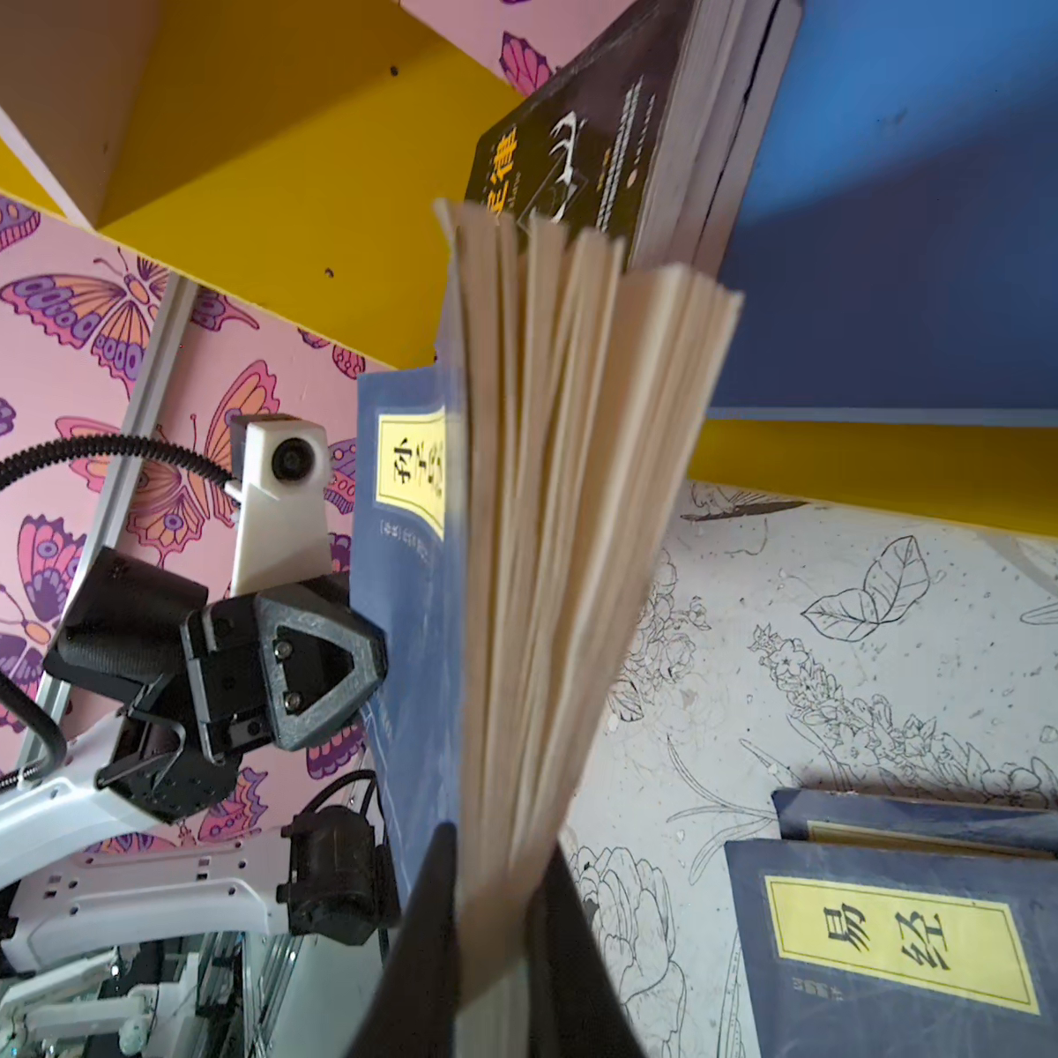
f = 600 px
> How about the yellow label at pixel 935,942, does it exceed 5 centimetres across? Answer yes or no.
No.
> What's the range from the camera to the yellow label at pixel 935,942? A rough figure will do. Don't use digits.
Twenty-two centimetres.
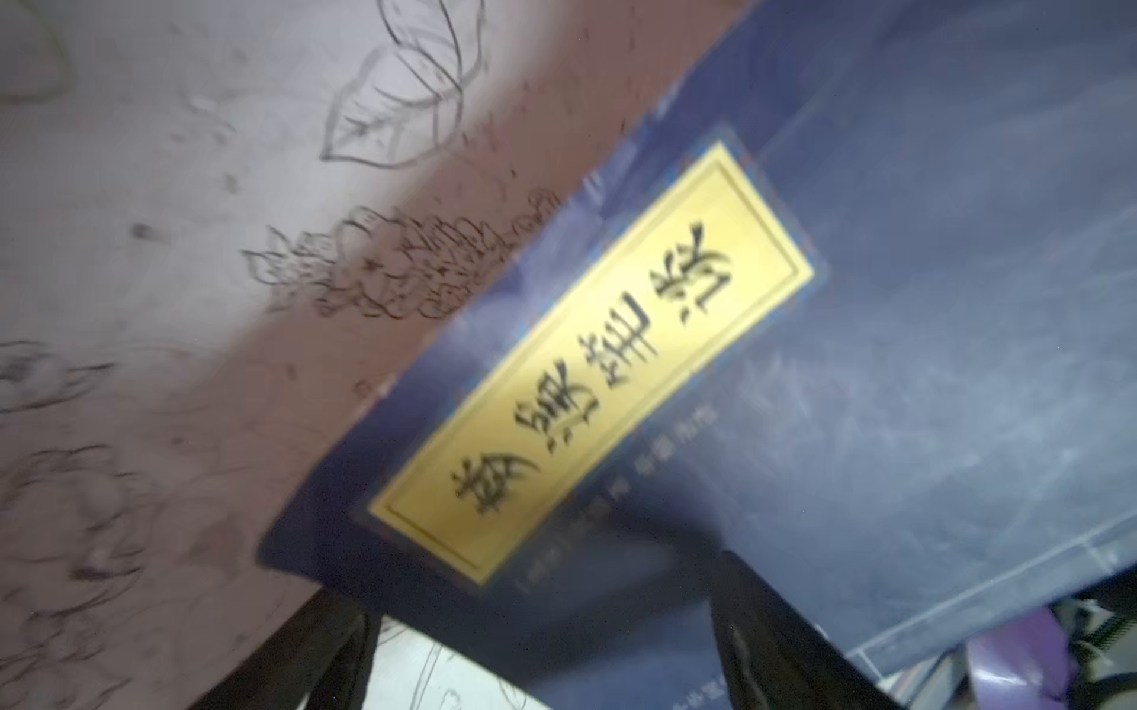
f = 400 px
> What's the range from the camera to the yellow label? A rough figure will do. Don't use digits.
Seven centimetres.
